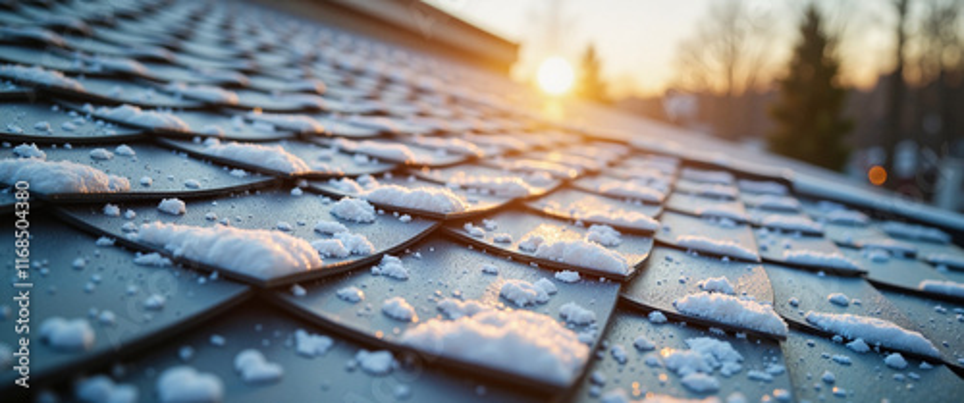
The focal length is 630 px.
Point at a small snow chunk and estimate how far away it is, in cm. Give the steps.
Position in the image: (733, 311)
Edges: (677, 299), (785, 324)
Apparent size = √((785 - 677)² + (324 - 299)²) = 111 px
True size ≈ 10.0 cm
Distance from the camera = focal length · true size / apparent size = 630 · 10.0 / 111 = 56.8 cm
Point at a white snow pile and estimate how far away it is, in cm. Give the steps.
Position in the image: (506, 344)
Edges: (405, 330), (589, 353)
Apparent size = √((589 - 405)² + (353 - 330)²) = 185 px
True size ≈ 12.9 cm
Distance from the camera = focal length · true size / apparent size = 630 · 12.9 / 185 = 43.9 cm
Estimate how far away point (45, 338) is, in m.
0.368
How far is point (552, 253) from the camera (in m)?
0.629
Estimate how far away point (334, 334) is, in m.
0.455
